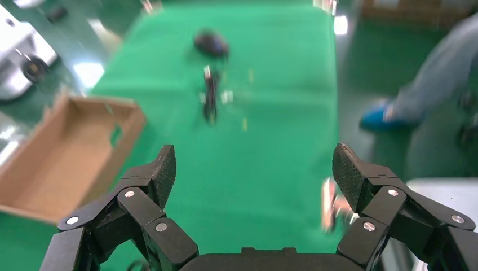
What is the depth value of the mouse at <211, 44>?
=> 60.3 centimetres.
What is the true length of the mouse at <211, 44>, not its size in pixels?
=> 9.2 centimetres.
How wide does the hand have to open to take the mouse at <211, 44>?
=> 6.1 centimetres.
